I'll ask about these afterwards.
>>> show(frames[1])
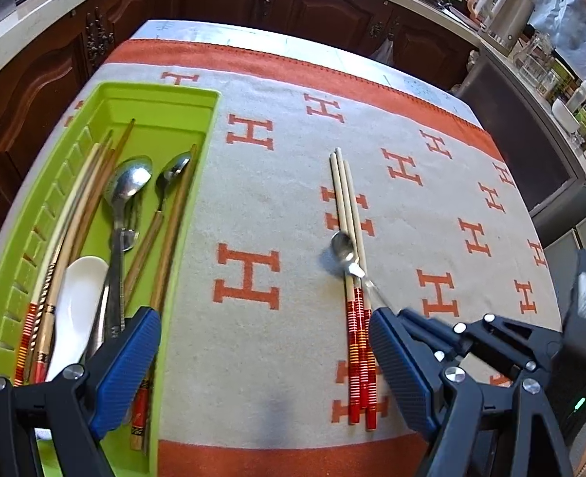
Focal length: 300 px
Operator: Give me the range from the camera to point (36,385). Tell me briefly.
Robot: I'd say 5.5cm.
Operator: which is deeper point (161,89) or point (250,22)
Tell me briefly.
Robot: The farther one is point (250,22).
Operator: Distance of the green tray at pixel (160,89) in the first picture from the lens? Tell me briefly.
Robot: The depth is 21.9cm.
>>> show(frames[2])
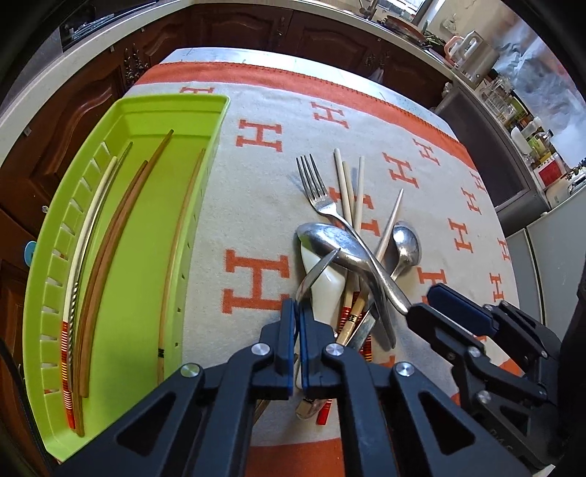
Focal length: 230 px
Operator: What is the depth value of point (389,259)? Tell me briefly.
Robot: It's 18.9cm away.
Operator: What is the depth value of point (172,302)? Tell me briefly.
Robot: 9.2cm.
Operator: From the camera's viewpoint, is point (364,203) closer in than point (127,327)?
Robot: No
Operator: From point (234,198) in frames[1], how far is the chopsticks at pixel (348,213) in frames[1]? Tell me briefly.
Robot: I get 10.0cm.
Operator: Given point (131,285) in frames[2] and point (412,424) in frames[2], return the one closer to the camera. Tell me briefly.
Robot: Point (412,424) in frames[2] sits closer.
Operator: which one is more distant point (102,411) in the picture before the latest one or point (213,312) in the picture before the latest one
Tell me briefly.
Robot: Point (213,312) in the picture before the latest one is further away.
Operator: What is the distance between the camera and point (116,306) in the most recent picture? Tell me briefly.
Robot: Somewhere near 11.8cm.
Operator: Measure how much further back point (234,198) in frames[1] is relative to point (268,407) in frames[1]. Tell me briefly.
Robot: Around 6.8cm, I think.
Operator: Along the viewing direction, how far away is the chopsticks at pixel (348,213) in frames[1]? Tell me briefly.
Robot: It's about 26.2cm away.
